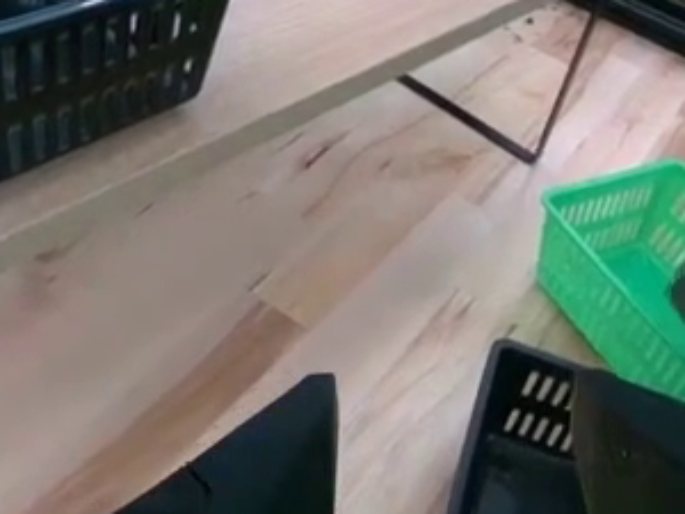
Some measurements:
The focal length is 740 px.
please estimate depth for point x=97, y=3
(in m) Return JSON. -> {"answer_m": 0.182}
please estimate depth for point x=211, y=90
(in m) Return JSON. -> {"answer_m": 0.251}
please estimate depth for point x=165, y=364
(in m) Return JSON. -> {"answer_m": 0.350}
